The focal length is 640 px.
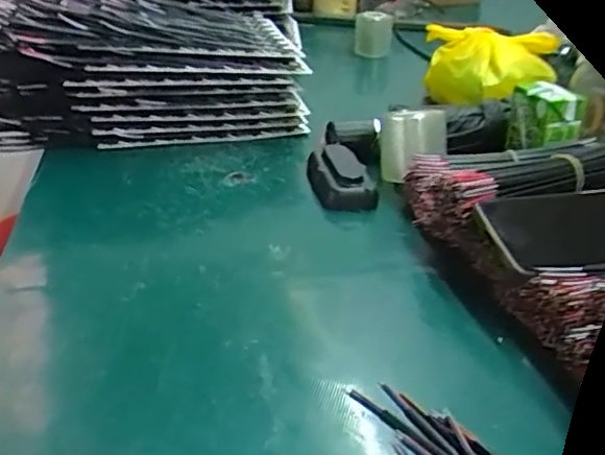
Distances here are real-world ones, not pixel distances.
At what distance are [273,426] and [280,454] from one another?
2.1 cm

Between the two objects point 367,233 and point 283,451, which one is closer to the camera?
point 283,451

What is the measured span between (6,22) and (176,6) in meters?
0.20

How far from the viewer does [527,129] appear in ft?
1.99

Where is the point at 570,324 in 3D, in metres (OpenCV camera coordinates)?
(0.159, 0.057, 0.380)

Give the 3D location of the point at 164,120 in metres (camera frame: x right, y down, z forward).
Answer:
(-0.150, -0.116, 0.695)

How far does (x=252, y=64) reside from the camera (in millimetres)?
693

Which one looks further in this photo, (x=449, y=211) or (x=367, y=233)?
(x=367, y=233)

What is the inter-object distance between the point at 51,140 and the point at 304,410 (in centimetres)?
47.4

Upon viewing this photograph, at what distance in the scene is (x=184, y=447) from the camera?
1.103ft

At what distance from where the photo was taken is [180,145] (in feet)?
2.32

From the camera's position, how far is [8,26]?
0.67 metres

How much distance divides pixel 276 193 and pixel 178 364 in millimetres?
268

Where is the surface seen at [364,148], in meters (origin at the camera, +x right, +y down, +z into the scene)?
(0.064, -0.081, 0.662)

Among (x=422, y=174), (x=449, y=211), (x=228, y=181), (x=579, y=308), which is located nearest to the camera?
(x=579, y=308)

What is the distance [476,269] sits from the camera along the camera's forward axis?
504 mm

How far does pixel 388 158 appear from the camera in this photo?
622 mm

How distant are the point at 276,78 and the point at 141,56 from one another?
145 millimetres

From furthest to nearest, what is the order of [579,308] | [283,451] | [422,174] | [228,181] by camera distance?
[228,181]
[422,174]
[579,308]
[283,451]

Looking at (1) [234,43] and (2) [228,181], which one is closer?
(2) [228,181]

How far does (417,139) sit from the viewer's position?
0.61m

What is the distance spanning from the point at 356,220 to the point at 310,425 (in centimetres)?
26.4

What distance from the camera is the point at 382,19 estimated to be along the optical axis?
949 millimetres
